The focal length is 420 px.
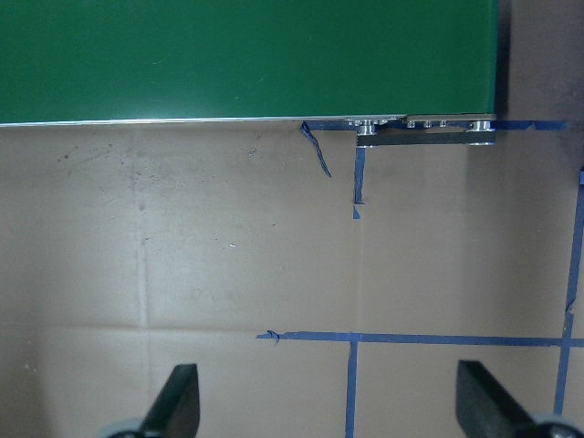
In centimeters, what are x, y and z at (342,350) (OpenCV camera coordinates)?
(5.7, 15.4, 49.4)

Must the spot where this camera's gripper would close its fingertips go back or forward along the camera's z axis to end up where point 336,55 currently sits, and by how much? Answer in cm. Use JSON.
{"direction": "forward", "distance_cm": 22.2}

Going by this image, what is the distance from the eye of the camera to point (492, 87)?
37.7 cm

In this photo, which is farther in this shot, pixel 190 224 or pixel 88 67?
pixel 190 224

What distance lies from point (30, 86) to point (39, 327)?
28.7 cm

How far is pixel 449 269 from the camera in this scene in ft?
1.555

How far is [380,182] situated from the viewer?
0.464m

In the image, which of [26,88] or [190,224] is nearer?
[26,88]

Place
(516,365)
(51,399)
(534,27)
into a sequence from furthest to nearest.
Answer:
(51,399) > (516,365) > (534,27)

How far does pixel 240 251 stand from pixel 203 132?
0.139 metres

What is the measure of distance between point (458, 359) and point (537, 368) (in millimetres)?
89

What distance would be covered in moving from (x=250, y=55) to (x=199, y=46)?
0.156 ft

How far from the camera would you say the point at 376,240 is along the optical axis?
47.4 cm

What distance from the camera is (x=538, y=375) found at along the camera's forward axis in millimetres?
485

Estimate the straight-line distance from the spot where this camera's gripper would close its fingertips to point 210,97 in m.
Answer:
0.302

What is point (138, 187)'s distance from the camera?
1.578 ft

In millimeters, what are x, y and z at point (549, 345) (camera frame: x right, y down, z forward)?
(290, 143, 479)

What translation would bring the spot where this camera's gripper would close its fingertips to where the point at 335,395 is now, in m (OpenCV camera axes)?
(0.037, 0.152, 0.343)

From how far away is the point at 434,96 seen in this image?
380 millimetres

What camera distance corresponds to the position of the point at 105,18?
389 millimetres

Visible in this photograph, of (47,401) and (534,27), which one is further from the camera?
(47,401)

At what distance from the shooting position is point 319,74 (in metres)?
0.385

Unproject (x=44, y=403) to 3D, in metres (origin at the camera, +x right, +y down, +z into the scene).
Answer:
(-0.312, 0.231, 0.527)

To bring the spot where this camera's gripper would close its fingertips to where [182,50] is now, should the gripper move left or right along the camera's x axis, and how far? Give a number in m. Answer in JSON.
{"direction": "left", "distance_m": 0.114}

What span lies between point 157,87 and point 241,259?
0.204 meters

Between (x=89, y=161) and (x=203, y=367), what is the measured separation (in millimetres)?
272

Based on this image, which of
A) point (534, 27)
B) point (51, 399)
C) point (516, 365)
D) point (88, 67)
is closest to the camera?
point (88, 67)
